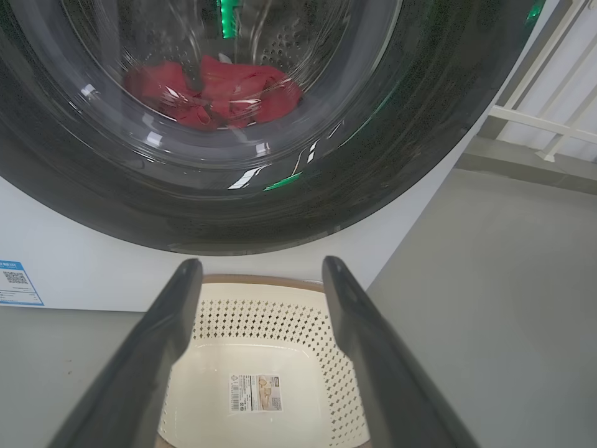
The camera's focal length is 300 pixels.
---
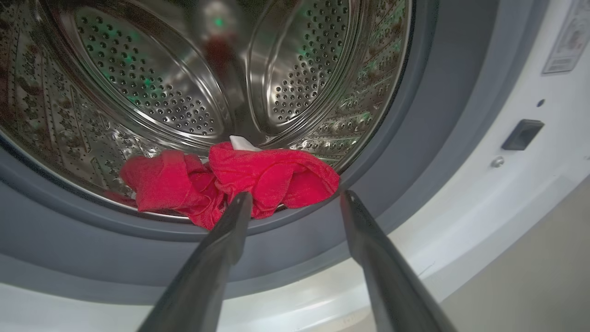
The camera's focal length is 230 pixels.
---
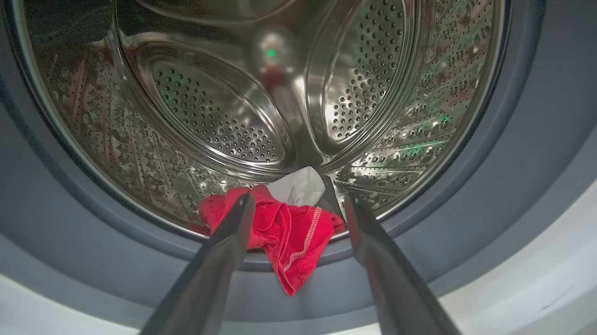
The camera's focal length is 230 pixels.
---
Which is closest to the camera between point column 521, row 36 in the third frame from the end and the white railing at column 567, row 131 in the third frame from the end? Point column 521, row 36 in the third frame from the end
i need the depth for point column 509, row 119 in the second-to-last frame Around 154 mm
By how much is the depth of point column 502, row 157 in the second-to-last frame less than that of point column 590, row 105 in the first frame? 1182 mm
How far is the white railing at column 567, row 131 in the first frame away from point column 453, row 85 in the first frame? Around 1581 mm
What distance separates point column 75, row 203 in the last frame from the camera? Around 181 mm
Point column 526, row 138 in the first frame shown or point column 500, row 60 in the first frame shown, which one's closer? Point column 500, row 60 in the first frame shown
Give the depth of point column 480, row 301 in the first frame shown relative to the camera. Around 836 mm
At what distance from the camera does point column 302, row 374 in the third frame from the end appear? Around 514 mm
